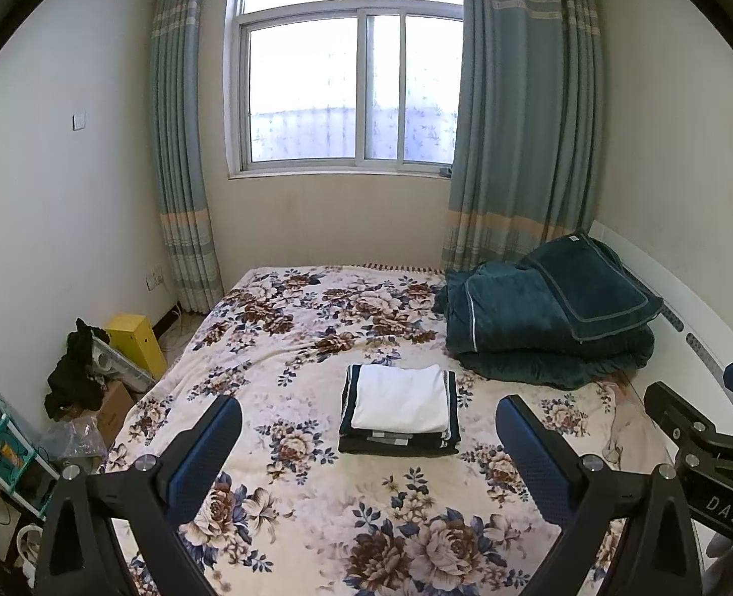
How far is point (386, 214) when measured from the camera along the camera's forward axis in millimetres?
1775

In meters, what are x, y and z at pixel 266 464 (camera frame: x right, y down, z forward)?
(-0.268, 0.442, 0.709)

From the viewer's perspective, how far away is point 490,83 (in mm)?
1224

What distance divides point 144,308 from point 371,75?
7.052 ft

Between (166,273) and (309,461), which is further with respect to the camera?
(166,273)

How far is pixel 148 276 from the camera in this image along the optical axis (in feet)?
5.928

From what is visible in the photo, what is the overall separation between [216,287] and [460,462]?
6.545 ft

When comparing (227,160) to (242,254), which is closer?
(227,160)

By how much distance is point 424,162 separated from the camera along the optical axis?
174.0 centimetres

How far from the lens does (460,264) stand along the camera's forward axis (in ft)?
5.711

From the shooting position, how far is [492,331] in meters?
0.964

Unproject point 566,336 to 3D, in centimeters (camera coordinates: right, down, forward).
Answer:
(65.7, 12.3, 85.2)

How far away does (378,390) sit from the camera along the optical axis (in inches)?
29.95

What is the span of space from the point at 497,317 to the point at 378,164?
1229 mm

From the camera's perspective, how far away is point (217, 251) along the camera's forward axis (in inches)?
80.43

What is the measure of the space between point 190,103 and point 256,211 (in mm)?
881

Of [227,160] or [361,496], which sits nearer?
[361,496]

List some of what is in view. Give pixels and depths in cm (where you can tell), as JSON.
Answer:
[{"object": "curtained window", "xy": [350, 84]}, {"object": "folded white garment", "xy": [399, 404], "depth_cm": 72.6}]
